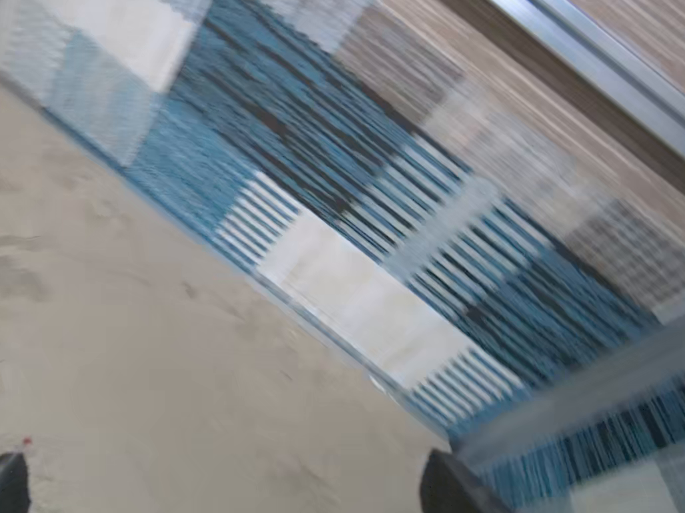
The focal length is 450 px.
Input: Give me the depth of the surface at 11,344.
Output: about 31.3 cm
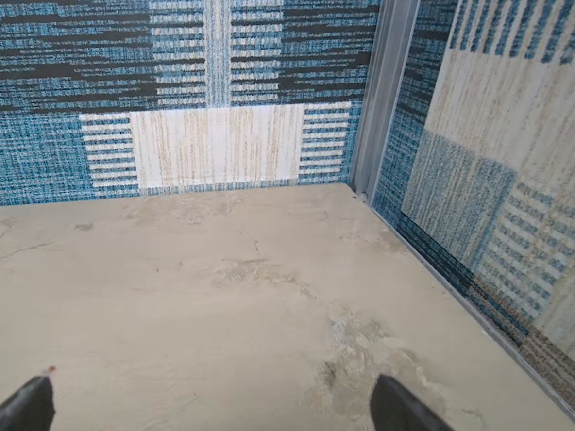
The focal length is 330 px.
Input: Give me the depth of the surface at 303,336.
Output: about 28.0 cm
